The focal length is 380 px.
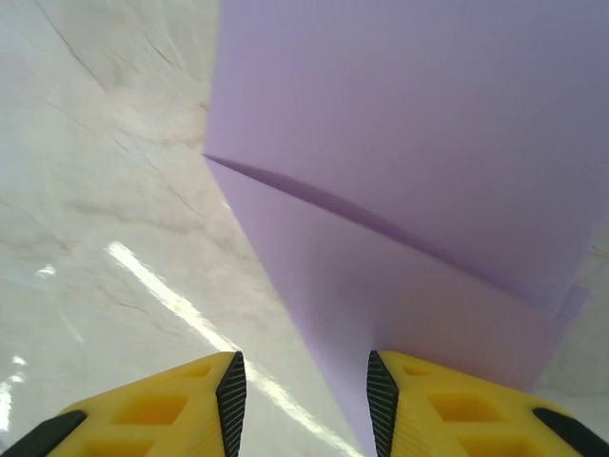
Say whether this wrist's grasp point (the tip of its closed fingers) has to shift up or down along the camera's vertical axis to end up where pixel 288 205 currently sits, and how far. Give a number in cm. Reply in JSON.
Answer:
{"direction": "up", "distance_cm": 4.2}

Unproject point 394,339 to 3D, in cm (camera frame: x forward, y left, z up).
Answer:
(10.2, -2.6, -3.0)

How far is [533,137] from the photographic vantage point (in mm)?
77

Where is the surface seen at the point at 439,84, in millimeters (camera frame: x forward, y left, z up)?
(82, -31, 32)

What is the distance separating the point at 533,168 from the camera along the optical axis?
7.9 centimetres

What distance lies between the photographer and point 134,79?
0.113 meters

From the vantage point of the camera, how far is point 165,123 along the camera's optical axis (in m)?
0.113

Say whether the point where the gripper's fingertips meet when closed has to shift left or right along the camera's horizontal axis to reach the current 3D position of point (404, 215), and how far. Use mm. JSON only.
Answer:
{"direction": "right", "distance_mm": 24}

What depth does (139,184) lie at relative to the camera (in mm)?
123

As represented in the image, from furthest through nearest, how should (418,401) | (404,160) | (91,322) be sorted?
(91,322) → (404,160) → (418,401)

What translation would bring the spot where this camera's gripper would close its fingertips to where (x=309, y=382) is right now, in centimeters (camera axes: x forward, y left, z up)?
(2.4, -0.2, -1.3)

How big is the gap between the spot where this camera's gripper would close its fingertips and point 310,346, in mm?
21

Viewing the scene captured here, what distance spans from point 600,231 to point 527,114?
2.9 cm

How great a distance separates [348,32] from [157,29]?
5.7 centimetres

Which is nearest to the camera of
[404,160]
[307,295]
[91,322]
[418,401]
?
[418,401]

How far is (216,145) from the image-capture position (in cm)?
10.8

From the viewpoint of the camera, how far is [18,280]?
0.547 feet

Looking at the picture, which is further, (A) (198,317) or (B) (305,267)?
(A) (198,317)

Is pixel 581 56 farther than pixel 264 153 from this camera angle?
No

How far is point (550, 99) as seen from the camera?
0.244 ft

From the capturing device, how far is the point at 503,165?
0.081 metres

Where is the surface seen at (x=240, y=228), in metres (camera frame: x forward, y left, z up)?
(0.112, 0.018, 0.001)

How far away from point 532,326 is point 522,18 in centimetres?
6.7

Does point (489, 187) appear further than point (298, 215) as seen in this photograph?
No

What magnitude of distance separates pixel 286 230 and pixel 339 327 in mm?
32

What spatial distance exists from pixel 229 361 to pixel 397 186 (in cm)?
5.6

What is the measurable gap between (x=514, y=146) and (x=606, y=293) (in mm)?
37
